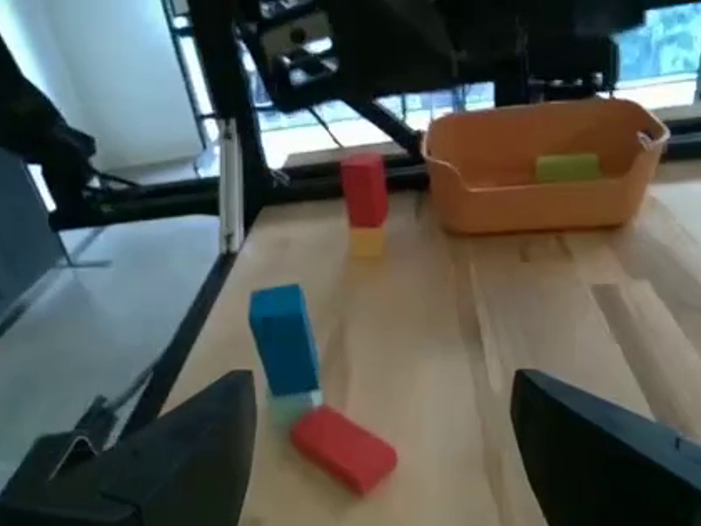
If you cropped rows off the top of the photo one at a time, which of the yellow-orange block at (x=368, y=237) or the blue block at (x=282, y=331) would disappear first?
The yellow-orange block.
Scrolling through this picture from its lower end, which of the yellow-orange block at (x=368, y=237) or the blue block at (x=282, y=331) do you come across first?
The blue block.
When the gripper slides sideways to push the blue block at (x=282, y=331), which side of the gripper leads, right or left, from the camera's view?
Left.
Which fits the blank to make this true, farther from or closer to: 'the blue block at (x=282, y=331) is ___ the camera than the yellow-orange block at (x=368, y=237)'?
Closer to.
